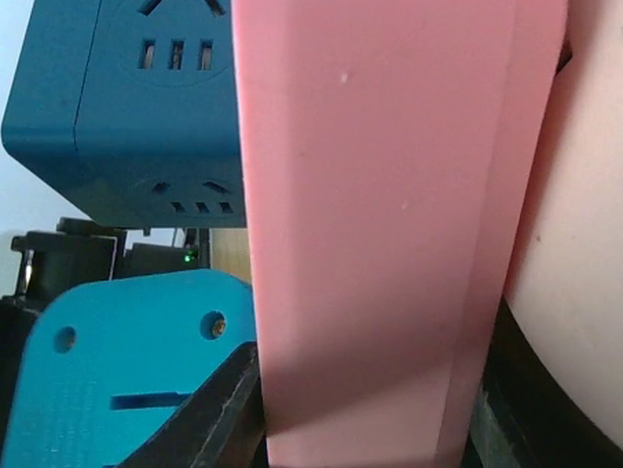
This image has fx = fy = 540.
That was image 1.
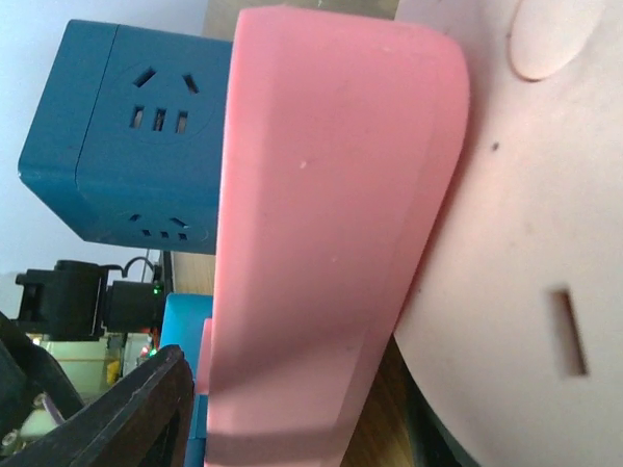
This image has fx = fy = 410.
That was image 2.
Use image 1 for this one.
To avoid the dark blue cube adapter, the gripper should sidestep right.
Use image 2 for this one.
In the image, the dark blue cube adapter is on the left.
